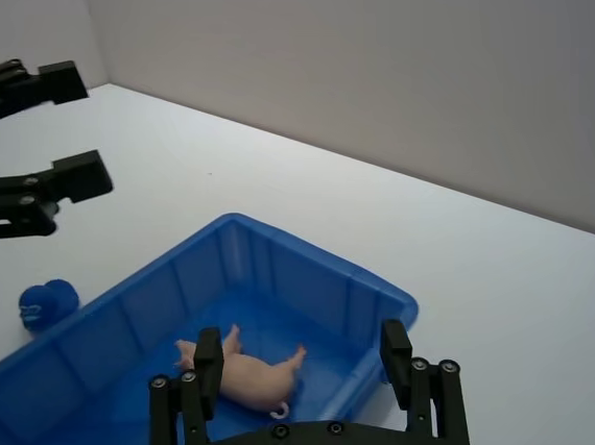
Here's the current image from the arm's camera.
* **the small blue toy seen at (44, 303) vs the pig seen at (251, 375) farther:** small blue toy
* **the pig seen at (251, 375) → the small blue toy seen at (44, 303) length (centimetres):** 18.2
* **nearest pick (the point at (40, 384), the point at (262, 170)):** point at (40, 384)
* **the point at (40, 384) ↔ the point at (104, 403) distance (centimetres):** 4.9
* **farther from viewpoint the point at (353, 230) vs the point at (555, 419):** point at (353, 230)
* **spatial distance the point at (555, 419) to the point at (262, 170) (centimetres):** 39.9
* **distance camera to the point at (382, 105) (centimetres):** 50.0
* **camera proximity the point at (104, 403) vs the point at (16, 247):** point at (104, 403)
